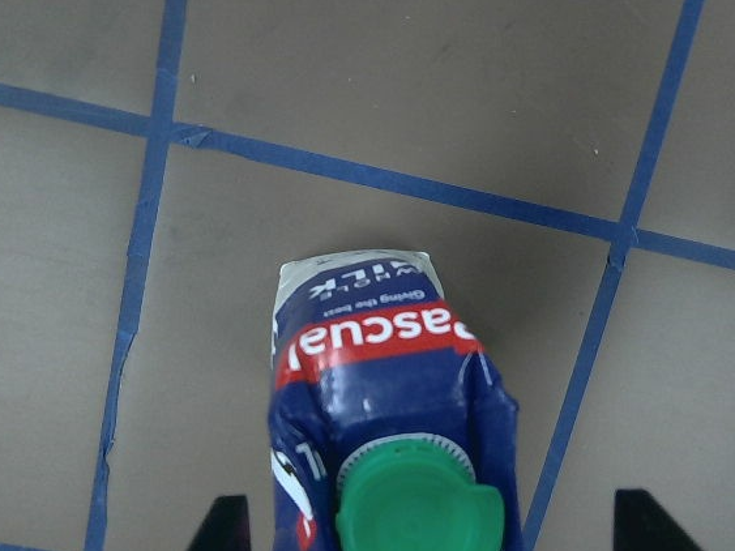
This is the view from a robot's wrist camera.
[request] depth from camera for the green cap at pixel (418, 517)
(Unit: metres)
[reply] about 0.125 m
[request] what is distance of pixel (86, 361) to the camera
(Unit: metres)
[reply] about 0.311 m
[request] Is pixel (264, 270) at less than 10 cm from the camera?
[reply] no
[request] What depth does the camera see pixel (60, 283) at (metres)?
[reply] about 0.303 m
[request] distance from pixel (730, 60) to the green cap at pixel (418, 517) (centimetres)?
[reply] about 28.7 cm
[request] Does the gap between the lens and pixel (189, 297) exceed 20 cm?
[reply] yes
